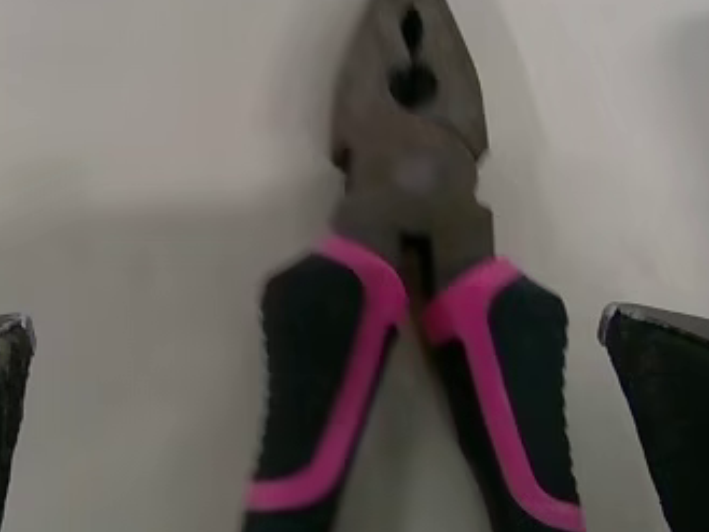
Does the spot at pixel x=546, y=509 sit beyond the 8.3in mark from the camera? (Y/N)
N.

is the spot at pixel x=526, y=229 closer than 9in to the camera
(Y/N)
Y.

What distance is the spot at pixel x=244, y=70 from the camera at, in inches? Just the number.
5.8

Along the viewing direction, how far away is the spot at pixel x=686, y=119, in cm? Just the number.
16.2

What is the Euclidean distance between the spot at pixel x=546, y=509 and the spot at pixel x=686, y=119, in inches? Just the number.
3.1

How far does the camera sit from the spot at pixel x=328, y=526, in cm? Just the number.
11.8

